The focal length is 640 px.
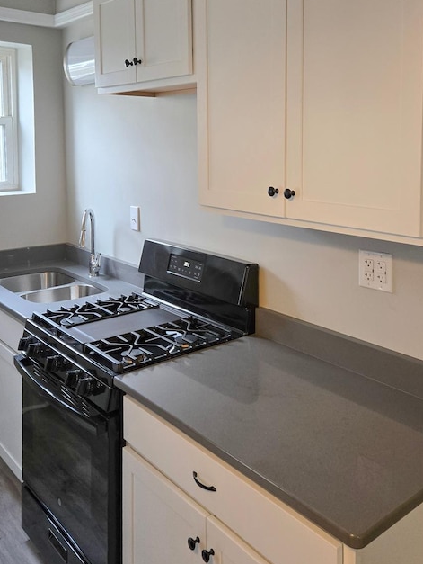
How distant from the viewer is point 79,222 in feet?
11.6

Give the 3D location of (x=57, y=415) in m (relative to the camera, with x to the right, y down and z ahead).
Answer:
(-0.51, 0.45, 2.17)

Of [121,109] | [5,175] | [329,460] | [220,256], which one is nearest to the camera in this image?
[329,460]

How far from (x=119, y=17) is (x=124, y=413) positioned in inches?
53.7

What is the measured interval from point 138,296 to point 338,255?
1076mm

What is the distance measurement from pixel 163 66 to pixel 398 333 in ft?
3.66

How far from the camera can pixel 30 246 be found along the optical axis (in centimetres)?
354

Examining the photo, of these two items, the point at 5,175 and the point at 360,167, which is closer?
the point at 360,167

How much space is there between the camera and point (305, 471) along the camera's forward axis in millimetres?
1337

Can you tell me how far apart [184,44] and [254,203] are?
1.85ft

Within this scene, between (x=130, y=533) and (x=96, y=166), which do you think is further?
(x=96, y=166)

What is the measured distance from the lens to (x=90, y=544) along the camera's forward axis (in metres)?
2.04

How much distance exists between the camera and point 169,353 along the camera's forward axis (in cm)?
204

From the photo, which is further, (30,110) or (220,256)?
(30,110)

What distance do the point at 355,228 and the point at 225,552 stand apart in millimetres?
819

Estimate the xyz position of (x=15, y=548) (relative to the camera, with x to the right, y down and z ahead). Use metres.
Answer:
(-0.77, 1.04, 2.52)

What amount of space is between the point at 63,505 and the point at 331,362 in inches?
41.4

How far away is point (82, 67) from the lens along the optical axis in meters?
3.16

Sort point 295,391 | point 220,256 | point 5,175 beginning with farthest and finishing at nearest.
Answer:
point 5,175 > point 220,256 > point 295,391

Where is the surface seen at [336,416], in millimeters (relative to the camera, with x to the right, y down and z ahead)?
(314, 337, 1600)

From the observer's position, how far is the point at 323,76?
1.55 meters

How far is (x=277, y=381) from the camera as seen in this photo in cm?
183

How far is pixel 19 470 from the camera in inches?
110
